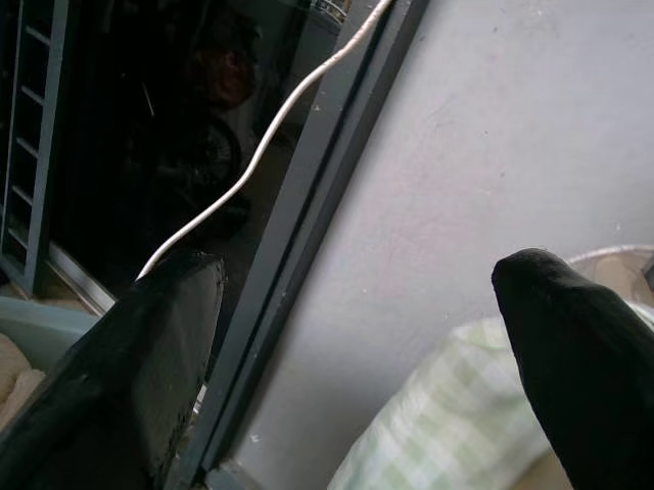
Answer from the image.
Need the closer of the grey wall seen at (481, 142) and the spot at (316, 206) to the camera. -> The grey wall seen at (481, 142)
Is the spot at (569, 344) in excess of 2 inches from the lens? Return a boolean. -> True
Need depth of the spot at (401, 218) from the camera. I need it in inches. -> 25.0 inches
Say how far the grey wall seen at (481, 142) is from the spot at (424, 236). I need it in inches. -> 6.0 inches
Range to the spot at (300, 151) (inches)? -> 24.8 inches
Give me the range from the camera to the spot at (424, 236). I need it in inches. -> 24.5 inches
